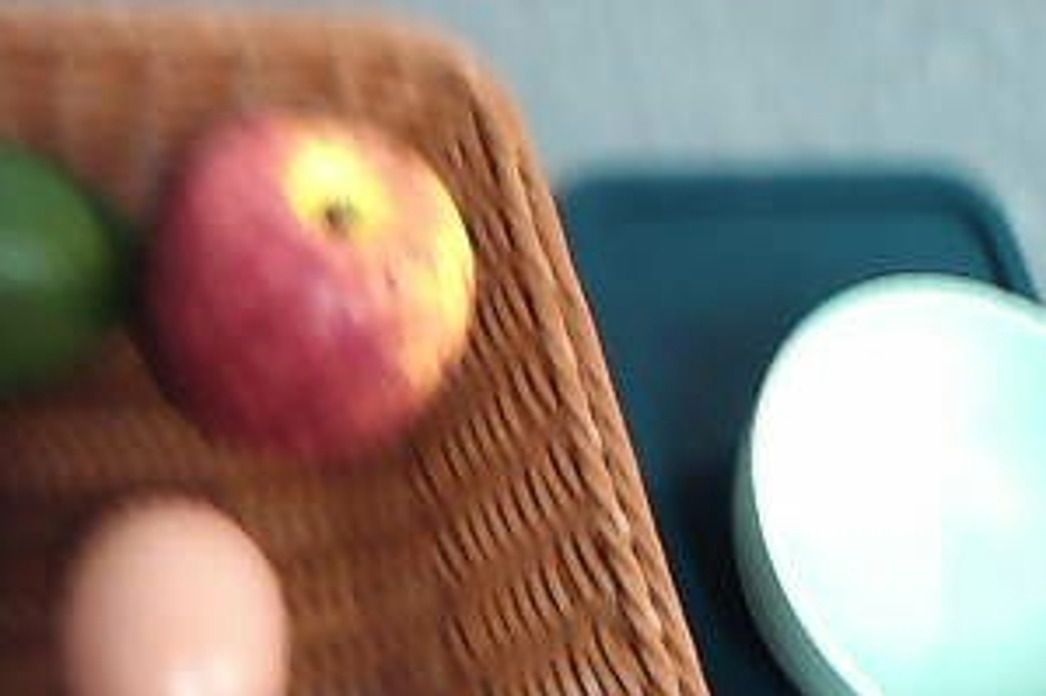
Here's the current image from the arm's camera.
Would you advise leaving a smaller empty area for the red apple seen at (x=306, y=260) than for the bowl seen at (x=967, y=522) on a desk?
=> yes
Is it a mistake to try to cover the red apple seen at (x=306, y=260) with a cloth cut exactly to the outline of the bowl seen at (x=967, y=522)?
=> no
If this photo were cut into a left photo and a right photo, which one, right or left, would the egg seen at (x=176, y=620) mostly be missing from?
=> right
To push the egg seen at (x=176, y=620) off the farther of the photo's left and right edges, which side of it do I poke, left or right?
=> left
